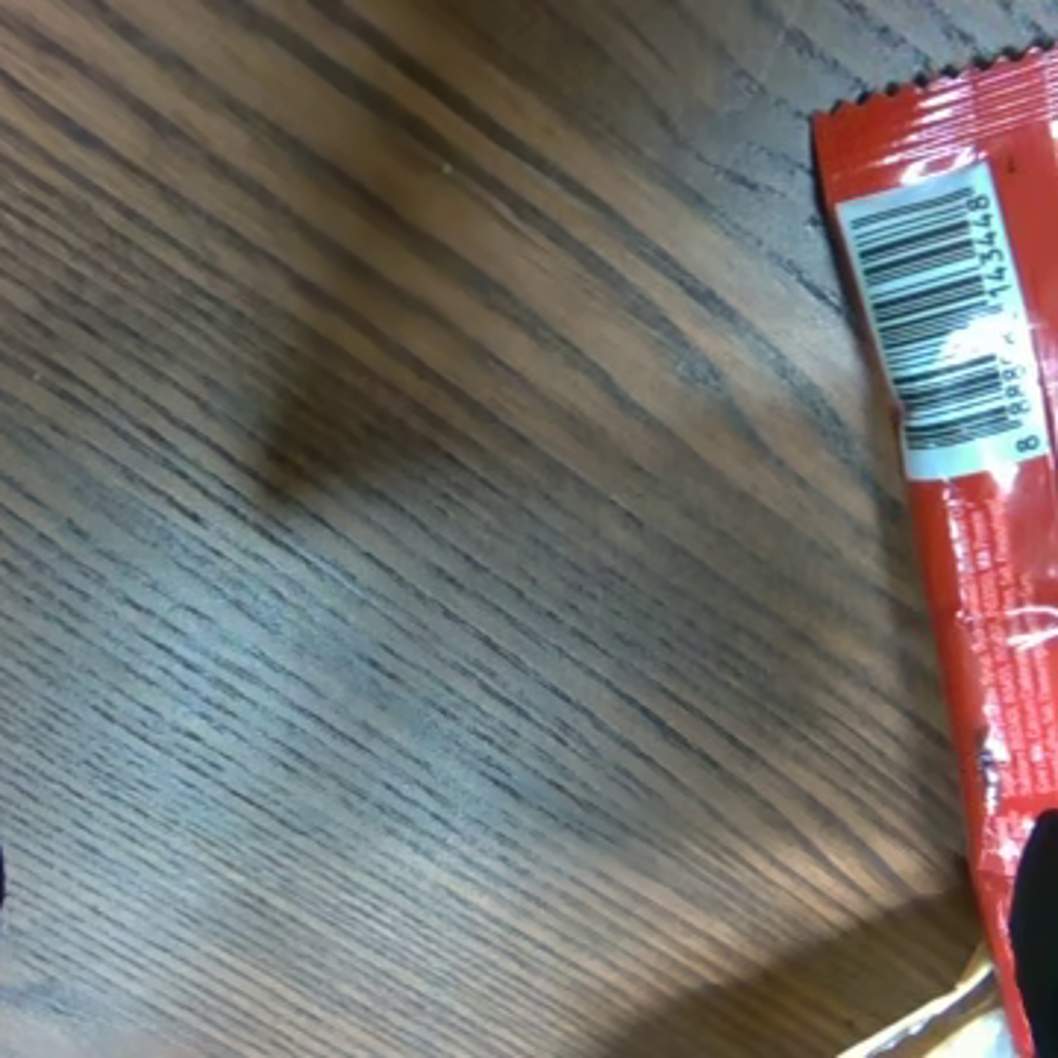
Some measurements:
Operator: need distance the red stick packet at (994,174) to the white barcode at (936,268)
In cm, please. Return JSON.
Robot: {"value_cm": 1.1}
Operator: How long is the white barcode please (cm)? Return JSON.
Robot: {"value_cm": 3.3}
